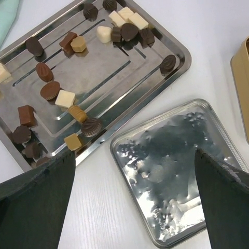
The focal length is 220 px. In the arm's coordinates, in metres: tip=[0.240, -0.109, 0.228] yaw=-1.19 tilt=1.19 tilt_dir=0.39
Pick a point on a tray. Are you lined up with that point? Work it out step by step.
Tray: pixel (121, 72)
Going straight down, the gripper lands at: (137, 178)
Offset right in the picture ≈ -0.028 m
Offset up in the picture ≈ 0.187 m
Picture right, in the arm's axes = (cos(yaw), sin(yaw)) = (cos(-1.19), sin(-1.19)) = (0.372, -0.928)
Picture up, in the arm's axes = (-sin(yaw), cos(yaw)) = (0.928, 0.372)
Move = offset right × picture right + offset up × picture up = -0.028 × (0.372, -0.928) + 0.187 × (0.928, 0.372) = (0.163, 0.096) m
Target = tip + move = (0.240, -0.109) + (0.163, 0.096) = (0.403, -0.013) m
Length of the move = √(0.163² + 0.096²) = 0.189 m
Lined up (within 0.02 m)? 0.189 ≥ 0.02, so no
